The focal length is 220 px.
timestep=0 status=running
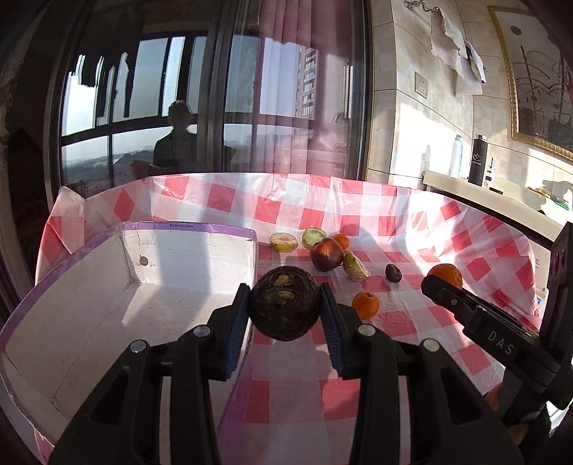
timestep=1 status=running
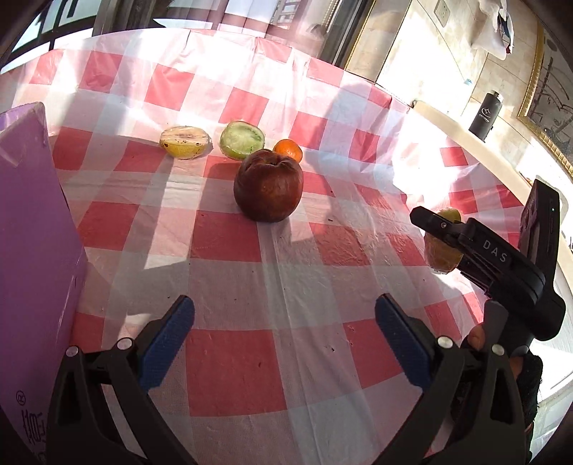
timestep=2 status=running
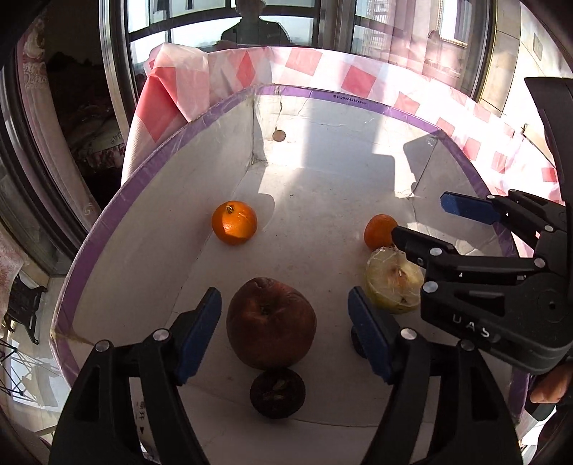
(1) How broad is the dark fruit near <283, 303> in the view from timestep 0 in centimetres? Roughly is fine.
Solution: ~4 centimeters.
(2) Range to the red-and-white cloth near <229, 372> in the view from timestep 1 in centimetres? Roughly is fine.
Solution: ~11 centimeters.
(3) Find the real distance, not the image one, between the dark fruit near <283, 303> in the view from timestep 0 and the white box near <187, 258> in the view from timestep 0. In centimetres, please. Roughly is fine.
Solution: ~27 centimeters.
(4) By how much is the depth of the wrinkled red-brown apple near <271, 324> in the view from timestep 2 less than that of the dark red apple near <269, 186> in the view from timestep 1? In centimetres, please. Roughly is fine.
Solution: 5 centimeters.
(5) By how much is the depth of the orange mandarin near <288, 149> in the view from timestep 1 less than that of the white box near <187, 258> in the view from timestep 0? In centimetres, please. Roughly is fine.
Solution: 4 centimeters.
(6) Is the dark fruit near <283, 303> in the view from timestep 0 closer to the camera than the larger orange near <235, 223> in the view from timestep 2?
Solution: Yes.
